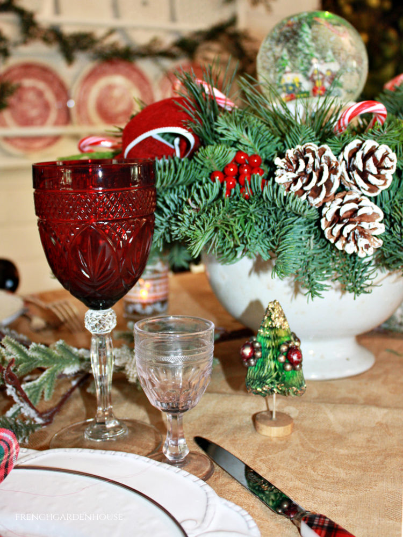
the glass foot of goblet at x=115, y=441 size along longest axis: 0.079 m
camera-nearest of the glass foot of goblet at x=115, y=441 and the red and white plate at x=110, y=93: the glass foot of goblet
width (the red and white plate at x=110, y=93): 0.223 m
object width the glass dome of snow globe: 0.099 m
